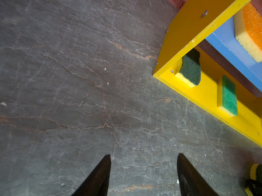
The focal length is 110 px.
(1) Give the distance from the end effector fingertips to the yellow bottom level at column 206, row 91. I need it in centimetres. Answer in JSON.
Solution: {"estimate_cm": 31.4}
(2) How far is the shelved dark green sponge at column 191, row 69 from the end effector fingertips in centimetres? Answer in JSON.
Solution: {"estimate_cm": 26.3}
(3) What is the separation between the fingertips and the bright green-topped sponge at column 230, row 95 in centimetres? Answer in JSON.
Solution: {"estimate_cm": 38.3}
